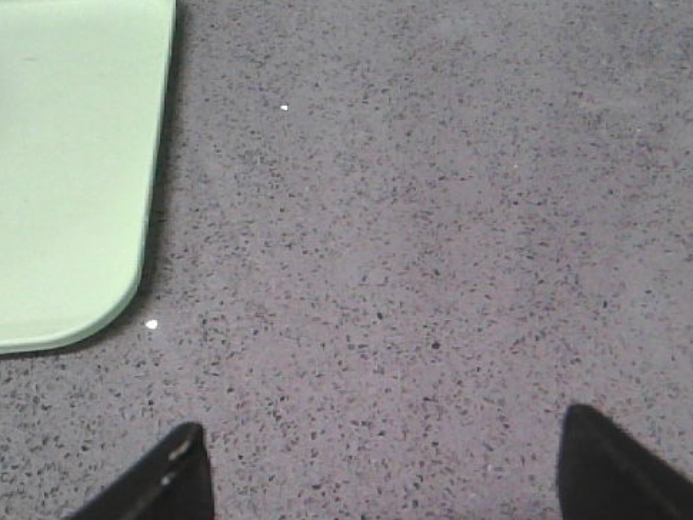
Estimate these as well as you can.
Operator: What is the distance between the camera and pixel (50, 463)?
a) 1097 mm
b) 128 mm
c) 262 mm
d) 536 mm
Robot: c
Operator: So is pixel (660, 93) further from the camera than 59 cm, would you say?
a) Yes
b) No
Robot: b
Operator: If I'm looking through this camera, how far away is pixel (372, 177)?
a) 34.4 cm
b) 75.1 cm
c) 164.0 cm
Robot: a
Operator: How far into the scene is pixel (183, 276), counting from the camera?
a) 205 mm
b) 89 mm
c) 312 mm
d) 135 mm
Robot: c
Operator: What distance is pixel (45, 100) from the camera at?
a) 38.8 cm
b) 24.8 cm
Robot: a
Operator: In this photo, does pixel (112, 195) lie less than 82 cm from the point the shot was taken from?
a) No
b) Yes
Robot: b
